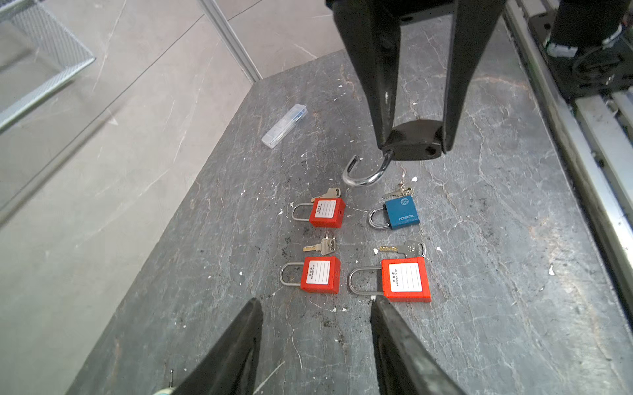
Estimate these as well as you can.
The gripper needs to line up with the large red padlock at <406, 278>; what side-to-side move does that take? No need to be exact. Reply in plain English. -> For the fingers to line up with the large red padlock at <406, 278>, the hand should shift 10 cm right.
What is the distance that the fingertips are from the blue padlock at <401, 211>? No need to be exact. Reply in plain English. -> The Euclidean distance from the gripper fingertips to the blue padlock at <401, 211> is 22 cm.
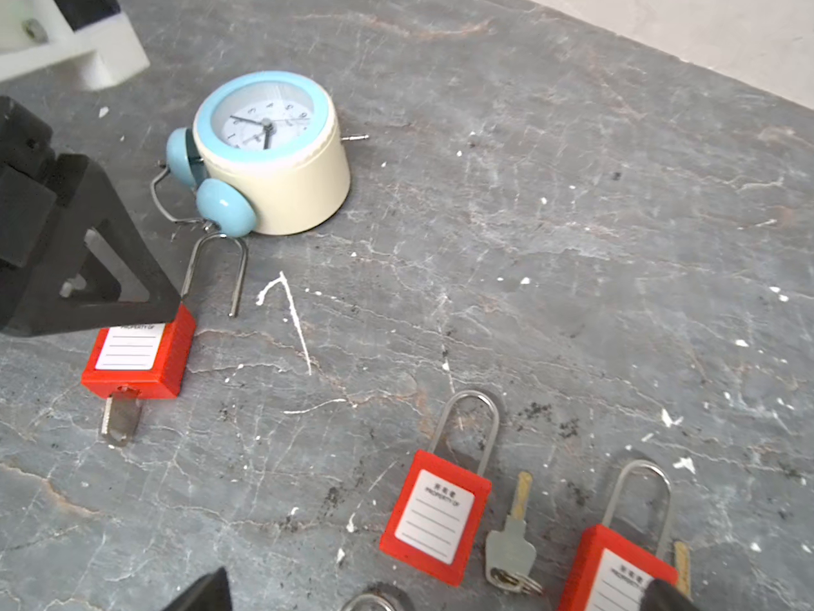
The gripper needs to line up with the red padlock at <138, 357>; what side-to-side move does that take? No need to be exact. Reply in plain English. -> For the fingers to line up with the red padlock at <138, 357>, the hand should shift 15 cm left.
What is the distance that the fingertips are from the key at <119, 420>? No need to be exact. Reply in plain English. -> The Euclidean distance from the gripper fingertips to the key at <119, 420> is 19 cm.
